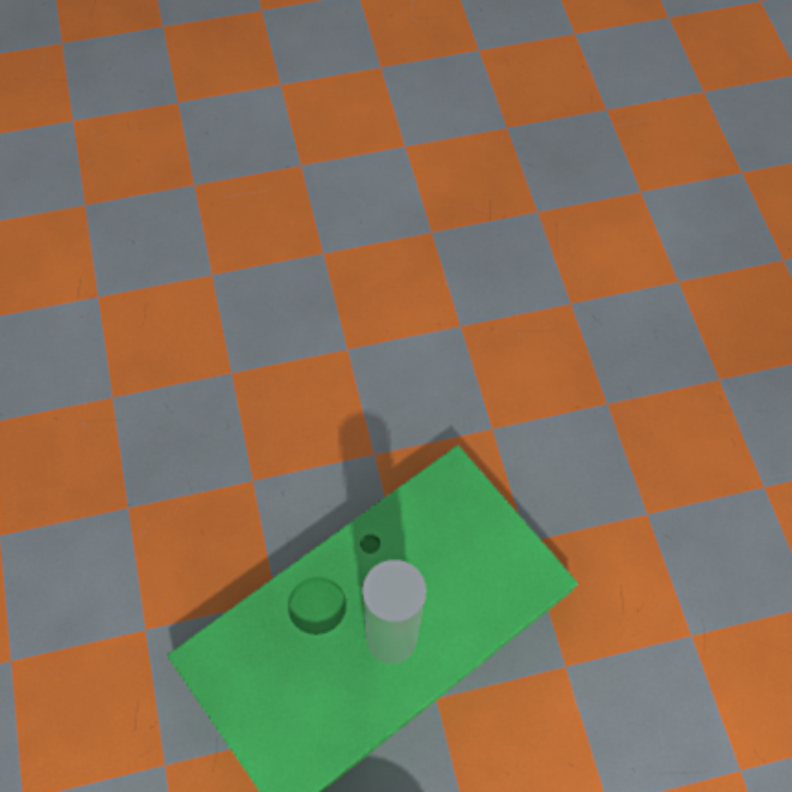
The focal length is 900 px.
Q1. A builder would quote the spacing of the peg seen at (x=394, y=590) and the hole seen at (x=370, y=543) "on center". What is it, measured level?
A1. 3 centimeters.

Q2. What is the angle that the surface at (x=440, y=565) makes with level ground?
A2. 0 deg.

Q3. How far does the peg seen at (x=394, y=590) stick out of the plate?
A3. 6 centimeters.

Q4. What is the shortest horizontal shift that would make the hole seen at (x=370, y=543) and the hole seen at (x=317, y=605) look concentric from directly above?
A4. 3 centimeters.

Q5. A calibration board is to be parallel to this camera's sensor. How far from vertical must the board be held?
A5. 63 deg.

